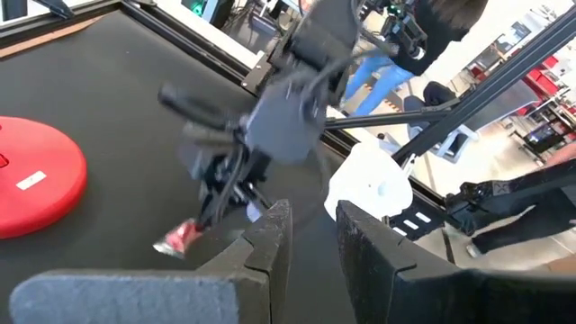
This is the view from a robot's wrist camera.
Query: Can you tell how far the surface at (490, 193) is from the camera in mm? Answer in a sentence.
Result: Along the camera's viewing axis, the surface at (490, 193) is 693 mm out.
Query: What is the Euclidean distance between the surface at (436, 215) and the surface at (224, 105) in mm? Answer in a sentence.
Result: The distance from the surface at (436, 215) to the surface at (224, 105) is 640 mm.
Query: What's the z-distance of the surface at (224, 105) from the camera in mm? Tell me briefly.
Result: The surface at (224, 105) sits 605 mm from the camera.
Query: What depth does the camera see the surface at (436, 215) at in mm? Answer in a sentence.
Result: Relative to the camera, the surface at (436, 215) sits at a depth of 808 mm.
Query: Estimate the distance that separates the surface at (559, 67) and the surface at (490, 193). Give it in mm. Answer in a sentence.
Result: In the real scene, the surface at (559, 67) and the surface at (490, 193) are separated by 5706 mm, point to point.
